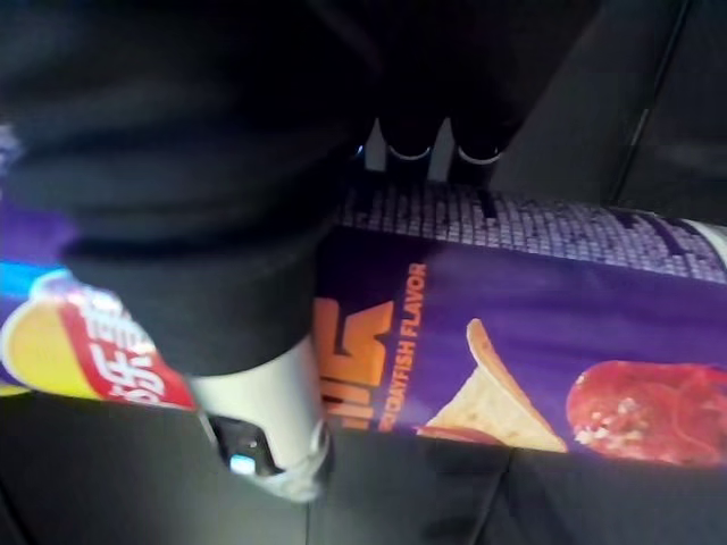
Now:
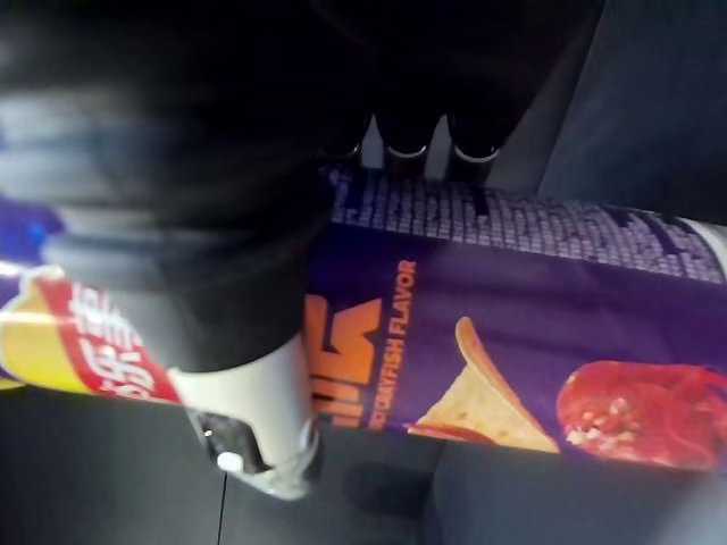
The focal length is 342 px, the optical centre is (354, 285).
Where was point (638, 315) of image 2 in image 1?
moved
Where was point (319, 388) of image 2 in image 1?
moved
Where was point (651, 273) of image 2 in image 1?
moved
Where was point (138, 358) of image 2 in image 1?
moved
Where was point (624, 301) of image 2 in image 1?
moved
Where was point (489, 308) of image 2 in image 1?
moved
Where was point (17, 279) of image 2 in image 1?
moved
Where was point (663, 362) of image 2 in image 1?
moved
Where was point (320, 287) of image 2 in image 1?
moved
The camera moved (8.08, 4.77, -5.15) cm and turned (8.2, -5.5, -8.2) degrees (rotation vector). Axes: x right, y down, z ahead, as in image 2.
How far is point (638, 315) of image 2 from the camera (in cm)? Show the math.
Same point in image 1: it moved, so can't triangulate
Depth by eye ≈ 7.8 cm
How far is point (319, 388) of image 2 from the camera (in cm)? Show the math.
Same point in image 1: it moved, so can't triangulate
Depth by eye ≈ 8.3 cm
